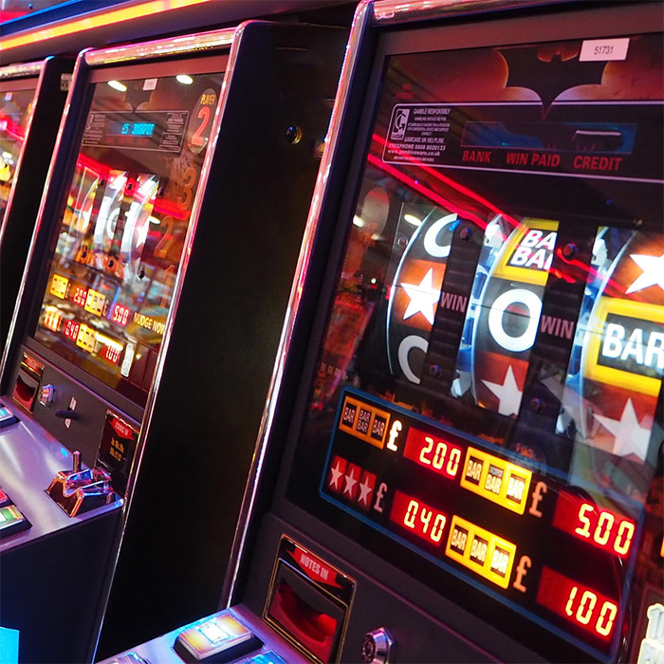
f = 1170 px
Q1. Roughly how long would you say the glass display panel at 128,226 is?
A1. ~57 centimetres

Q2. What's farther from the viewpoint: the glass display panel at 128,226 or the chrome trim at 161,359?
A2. the glass display panel

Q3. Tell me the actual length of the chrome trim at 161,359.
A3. ~102 centimetres

